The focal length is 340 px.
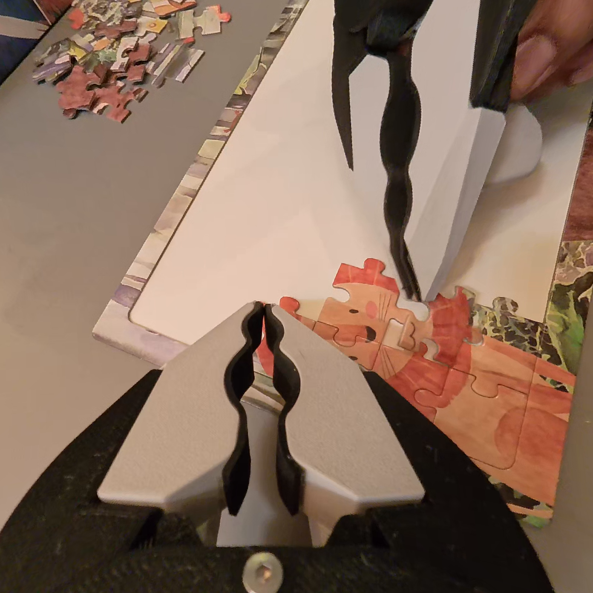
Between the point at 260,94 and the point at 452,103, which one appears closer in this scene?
the point at 452,103

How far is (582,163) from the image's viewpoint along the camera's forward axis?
0.201 metres

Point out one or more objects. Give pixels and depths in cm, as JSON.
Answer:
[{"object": "orange lion", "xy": [480, 397], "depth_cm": 14.9}]

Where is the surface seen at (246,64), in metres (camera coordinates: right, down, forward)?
(-0.036, -0.154, 0.255)

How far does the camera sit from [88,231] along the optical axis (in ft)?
0.654

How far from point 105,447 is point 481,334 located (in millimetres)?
157

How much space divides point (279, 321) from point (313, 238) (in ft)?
0.266

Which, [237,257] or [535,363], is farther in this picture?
[237,257]

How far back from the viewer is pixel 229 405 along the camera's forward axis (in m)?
0.081

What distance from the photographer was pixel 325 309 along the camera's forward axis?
0.560ft

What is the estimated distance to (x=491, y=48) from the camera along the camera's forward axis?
0.365 feet

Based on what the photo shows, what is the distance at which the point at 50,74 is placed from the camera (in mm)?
256

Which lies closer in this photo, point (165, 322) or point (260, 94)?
point (165, 322)

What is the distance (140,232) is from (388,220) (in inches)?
5.36

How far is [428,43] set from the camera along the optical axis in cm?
13.0

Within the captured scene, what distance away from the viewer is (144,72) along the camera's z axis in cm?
25.2

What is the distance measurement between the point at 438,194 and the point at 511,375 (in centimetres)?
8.6

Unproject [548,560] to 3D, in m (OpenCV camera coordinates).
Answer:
(0.092, 0.098, 0.122)
